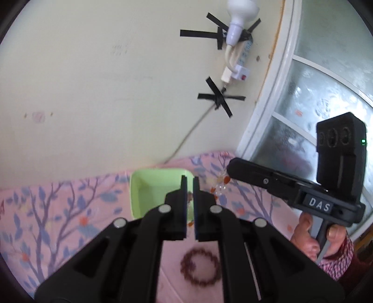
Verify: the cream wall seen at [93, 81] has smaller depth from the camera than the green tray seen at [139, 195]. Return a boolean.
True
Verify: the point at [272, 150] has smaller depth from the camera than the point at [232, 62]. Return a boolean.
False
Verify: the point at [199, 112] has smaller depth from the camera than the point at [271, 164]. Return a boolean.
True
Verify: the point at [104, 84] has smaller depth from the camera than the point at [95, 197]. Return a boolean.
True
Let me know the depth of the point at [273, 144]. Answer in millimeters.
565 mm
